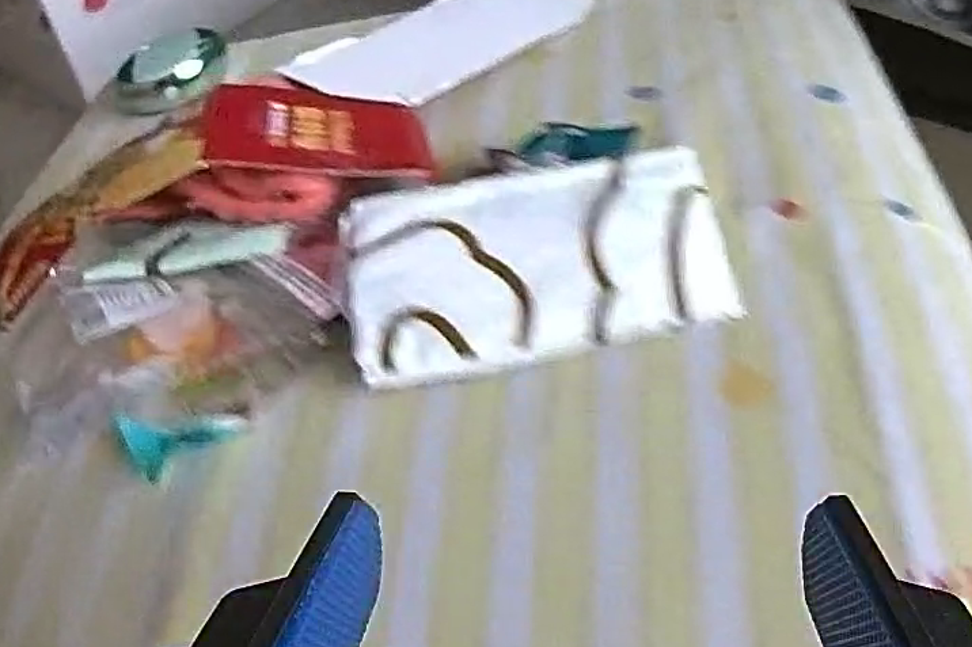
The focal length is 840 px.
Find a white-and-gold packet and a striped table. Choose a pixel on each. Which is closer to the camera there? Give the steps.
White-and-gold packet: pixel (539, 266), depth ≈ 25.4 cm
Striped table: pixel (580, 605), depth ≈ 19.6 cm
Comparison: 19.6 < 25.4
Answer: striped table
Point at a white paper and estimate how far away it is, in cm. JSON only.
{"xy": [444, 49], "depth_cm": 38.1}
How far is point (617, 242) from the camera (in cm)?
25.9
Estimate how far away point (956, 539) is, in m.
0.195
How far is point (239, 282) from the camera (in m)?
0.270
